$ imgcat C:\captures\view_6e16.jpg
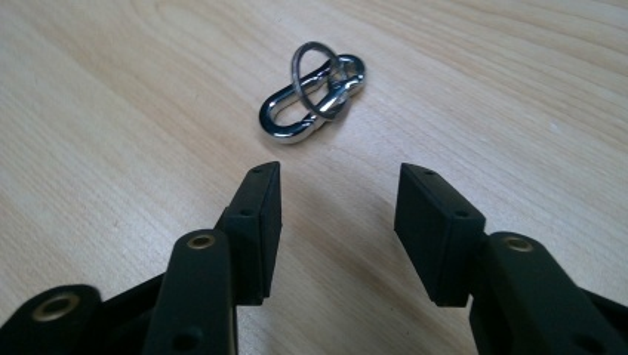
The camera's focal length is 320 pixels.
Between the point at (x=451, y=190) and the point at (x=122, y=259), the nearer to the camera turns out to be the point at (x=451, y=190).
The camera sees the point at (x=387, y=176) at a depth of 0.119 m.
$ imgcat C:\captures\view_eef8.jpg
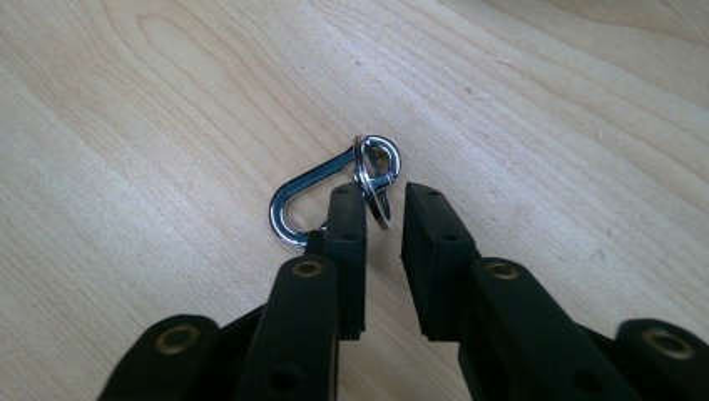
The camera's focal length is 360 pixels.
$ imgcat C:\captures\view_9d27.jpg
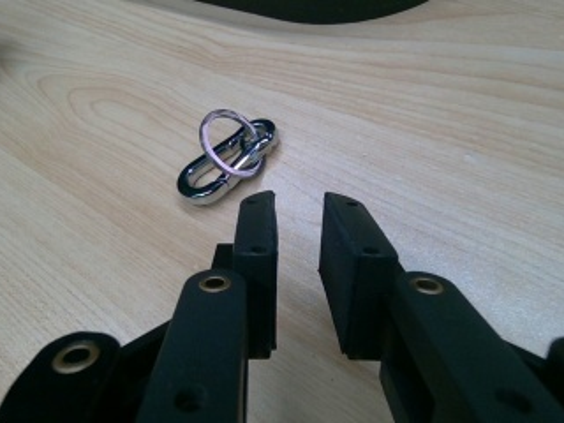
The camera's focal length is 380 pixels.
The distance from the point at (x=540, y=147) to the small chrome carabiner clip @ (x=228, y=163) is 0.117 m.
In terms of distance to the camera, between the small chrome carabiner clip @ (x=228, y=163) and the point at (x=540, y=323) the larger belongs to the small chrome carabiner clip @ (x=228, y=163).
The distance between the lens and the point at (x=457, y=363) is 0.054 m.
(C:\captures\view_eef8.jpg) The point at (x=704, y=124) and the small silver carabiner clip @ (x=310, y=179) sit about 0.139 m from each other.
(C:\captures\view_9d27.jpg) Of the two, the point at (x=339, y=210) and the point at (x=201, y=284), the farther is the point at (x=339, y=210).
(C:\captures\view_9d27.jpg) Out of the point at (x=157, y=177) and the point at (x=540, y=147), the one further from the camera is the point at (x=157, y=177).
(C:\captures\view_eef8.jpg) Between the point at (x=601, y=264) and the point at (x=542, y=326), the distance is 0.084 m.
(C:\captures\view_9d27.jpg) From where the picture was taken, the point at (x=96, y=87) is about 0.205 m away.
